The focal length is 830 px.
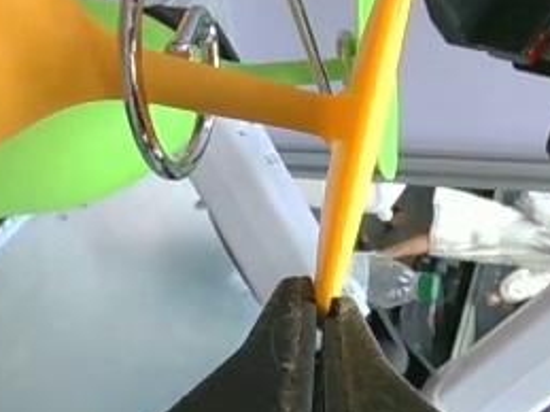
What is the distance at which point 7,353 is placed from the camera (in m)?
0.623

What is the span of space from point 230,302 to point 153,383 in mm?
176

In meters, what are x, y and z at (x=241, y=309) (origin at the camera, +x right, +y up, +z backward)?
(-0.040, -0.124, -1.010)

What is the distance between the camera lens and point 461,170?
88.8 centimetres

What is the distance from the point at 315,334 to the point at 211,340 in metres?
0.834

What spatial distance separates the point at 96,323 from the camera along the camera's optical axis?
28.64 inches

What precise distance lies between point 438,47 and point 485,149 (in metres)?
0.127

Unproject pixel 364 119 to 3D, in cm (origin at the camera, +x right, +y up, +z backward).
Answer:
(1.4, 1.3, -13.0)

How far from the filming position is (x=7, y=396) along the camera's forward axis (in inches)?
24.62

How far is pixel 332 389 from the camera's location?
96 millimetres

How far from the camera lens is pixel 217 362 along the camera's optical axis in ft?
3.124

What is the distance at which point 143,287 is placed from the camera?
797mm

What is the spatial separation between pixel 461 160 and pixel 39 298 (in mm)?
468

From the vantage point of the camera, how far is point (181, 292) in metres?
0.866

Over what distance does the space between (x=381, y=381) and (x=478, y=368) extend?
1.477 ft

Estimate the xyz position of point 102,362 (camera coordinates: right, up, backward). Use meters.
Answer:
(-0.150, -0.137, -0.738)

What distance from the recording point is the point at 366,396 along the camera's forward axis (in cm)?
9.2
